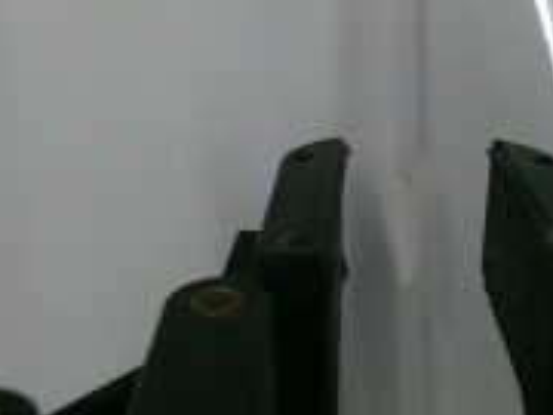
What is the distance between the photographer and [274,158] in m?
0.131

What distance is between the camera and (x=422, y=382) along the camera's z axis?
0.412 ft

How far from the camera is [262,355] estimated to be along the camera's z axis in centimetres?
6.4

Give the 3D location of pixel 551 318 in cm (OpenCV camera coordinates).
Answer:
(3.0, 1.2, 7.2)

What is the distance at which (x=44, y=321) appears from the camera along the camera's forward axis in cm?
12.8

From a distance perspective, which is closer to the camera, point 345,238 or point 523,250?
point 523,250

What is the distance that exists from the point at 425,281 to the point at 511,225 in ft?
0.143

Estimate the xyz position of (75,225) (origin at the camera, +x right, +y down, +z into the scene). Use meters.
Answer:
(-0.037, 0.003, 0.130)

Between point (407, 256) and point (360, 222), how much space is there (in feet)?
0.036

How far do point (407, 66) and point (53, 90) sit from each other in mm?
70

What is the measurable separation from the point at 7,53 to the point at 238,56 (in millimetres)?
44

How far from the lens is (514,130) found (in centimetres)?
13.1

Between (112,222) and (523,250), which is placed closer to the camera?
(523,250)

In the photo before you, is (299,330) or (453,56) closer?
(299,330)

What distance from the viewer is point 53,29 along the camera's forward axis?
0.441ft

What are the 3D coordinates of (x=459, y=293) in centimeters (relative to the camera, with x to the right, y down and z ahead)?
(3.5, 1.6, 12.8)

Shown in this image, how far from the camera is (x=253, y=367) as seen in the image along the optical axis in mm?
63

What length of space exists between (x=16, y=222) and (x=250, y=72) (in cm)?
5.2

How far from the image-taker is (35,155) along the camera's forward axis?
5.17 inches

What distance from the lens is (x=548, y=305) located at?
0.073 meters
